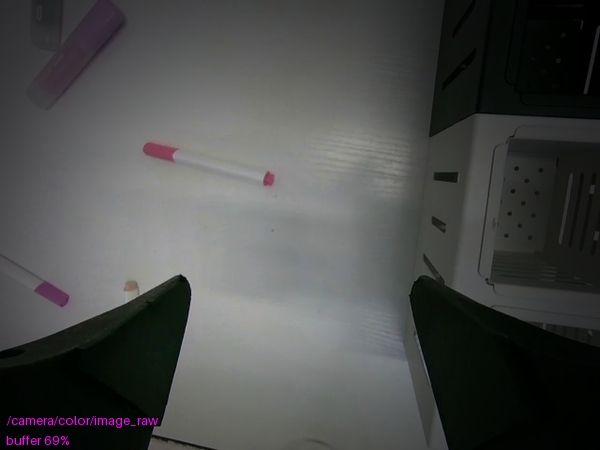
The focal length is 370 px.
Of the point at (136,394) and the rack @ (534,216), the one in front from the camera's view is the point at (136,394).
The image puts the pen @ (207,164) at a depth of 0.330 metres.
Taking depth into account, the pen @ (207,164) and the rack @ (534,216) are 0.273 metres apart.
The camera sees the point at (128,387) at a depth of 0.096 metres.
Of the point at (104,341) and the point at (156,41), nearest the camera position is the point at (104,341).
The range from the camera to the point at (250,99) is 0.321 metres.
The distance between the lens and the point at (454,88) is 0.229 metres.
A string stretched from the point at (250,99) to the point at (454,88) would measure 0.170 metres.
